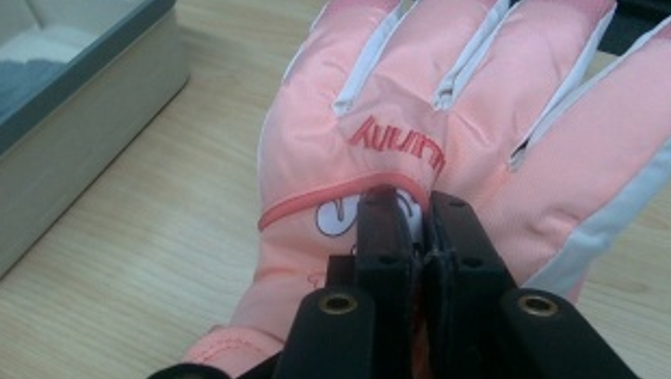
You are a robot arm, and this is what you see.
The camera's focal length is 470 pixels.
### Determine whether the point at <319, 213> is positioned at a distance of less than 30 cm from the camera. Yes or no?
Yes.

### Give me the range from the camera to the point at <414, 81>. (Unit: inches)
Somewhere near 5.0 in.

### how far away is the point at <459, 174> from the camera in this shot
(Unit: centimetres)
I'd say 11.7 cm.

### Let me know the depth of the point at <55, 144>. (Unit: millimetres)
It's 297 mm away.

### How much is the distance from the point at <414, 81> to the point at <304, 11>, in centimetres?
I'd say 38.6 cm.

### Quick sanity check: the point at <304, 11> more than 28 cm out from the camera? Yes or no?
Yes.

